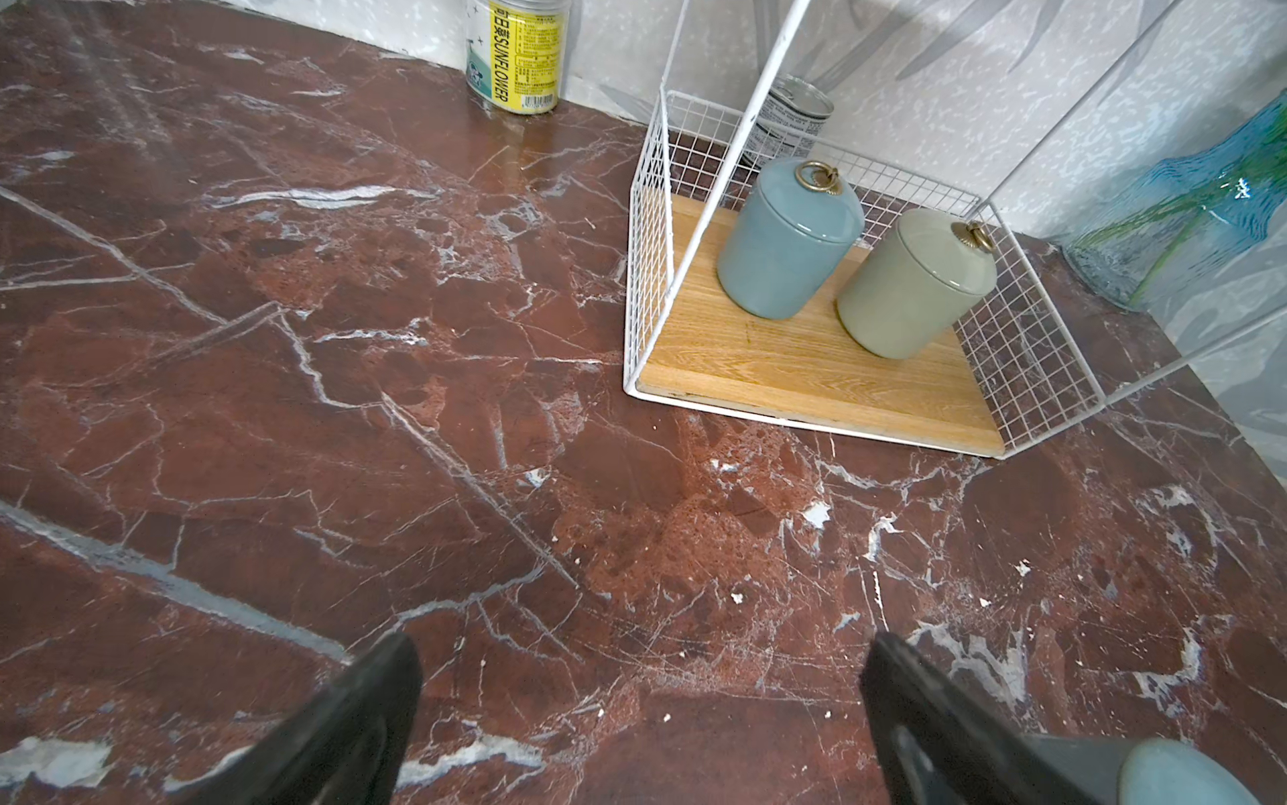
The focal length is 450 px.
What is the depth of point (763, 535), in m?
0.263
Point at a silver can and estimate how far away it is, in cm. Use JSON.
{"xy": [798, 107], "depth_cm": 41.5}
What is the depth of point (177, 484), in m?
0.197
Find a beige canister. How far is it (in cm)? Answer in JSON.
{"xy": [927, 272], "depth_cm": 29.0}
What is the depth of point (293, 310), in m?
0.250
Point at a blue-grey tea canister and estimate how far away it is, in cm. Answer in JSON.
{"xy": [798, 230], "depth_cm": 27.3}
